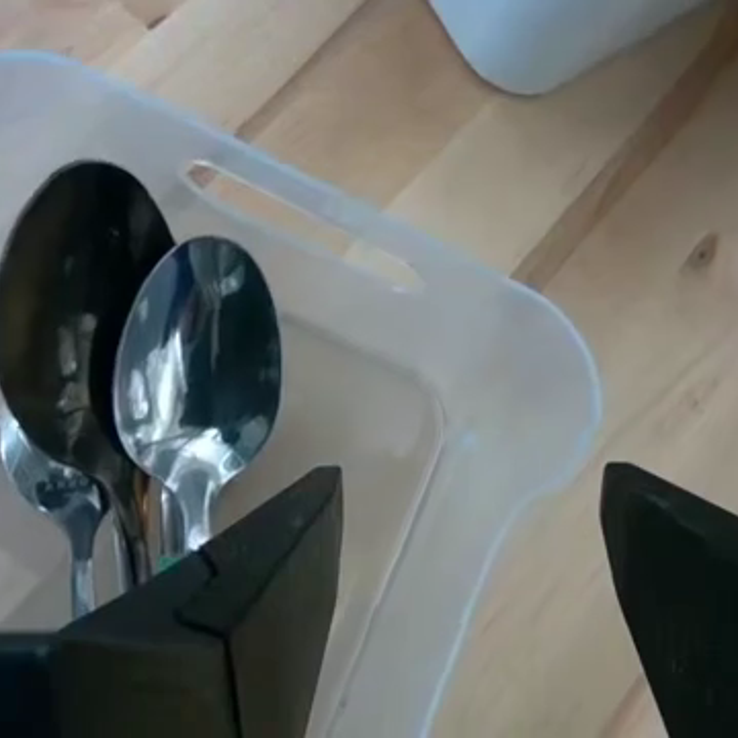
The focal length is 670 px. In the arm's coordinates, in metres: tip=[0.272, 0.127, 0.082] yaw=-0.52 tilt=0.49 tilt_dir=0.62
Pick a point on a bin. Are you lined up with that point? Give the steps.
Bin: pixel (513, 370)
Where the gripper would land: (383, 466)
Gap right in the picture ≈ 0.043 m
Gap up in the picture ≈ 0.030 m
Picture right, in the arm's axes = (cos(yaw), sin(yaw)) = (cos(-0.52), sin(-0.52)) = (0.868, -0.497)
Picture up, in the arm's axes = (-sin(yaw), cos(yaw)) = (0.497, 0.868)
Move = gap right * picture right + gap up * picture up = 0.043 * (0.868, -0.497) + 0.030 * (0.497, 0.868) = (0.052, 0.005) m
Target = tip + move = (0.272, 0.127) + (0.052, 0.005) = (0.324, 0.132) m
Distance to move = sqrt(0.052^2 + 0.005^2) = 0.052 m
Lined up (within 0.02 m)? 0.052 >= 0.02, so no
